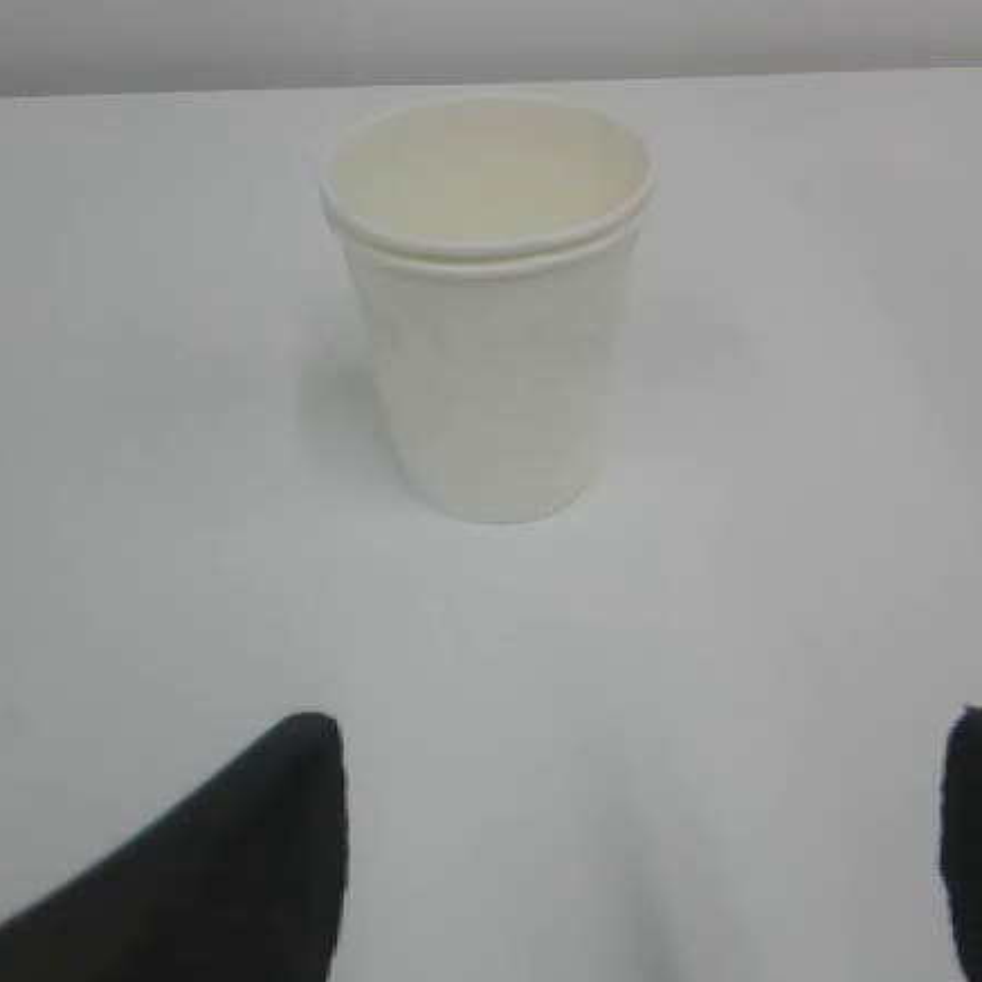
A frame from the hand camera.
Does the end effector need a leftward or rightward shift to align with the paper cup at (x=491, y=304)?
left

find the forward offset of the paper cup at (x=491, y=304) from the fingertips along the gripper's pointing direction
123 millimeters

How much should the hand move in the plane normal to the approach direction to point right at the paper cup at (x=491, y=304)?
30 millimeters left, 30 millimeters up

